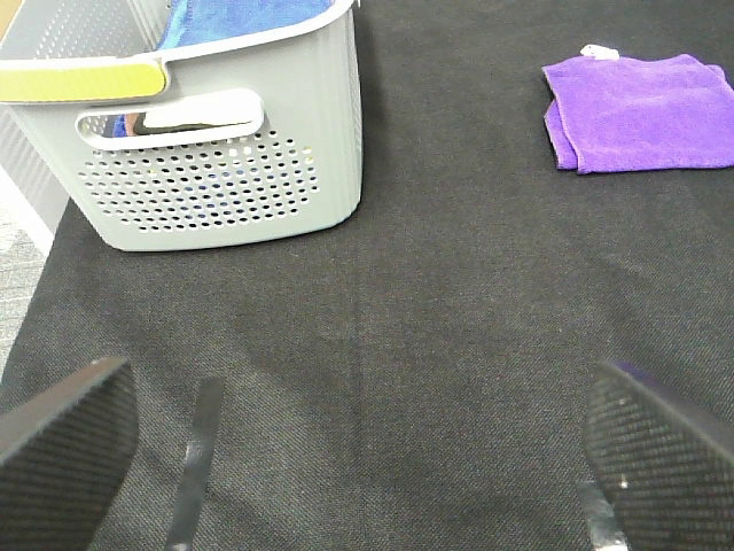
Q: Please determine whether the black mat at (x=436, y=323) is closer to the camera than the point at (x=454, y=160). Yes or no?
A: Yes.
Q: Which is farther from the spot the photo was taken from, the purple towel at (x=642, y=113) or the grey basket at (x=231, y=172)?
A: Probably the purple towel.
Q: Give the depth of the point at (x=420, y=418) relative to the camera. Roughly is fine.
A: Close to 37 centimeters.
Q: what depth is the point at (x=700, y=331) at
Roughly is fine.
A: Maybe 39 centimeters.
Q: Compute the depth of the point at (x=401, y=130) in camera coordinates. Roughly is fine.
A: Roughly 56 centimeters from the viewpoint.
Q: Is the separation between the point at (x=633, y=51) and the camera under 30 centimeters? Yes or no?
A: No.
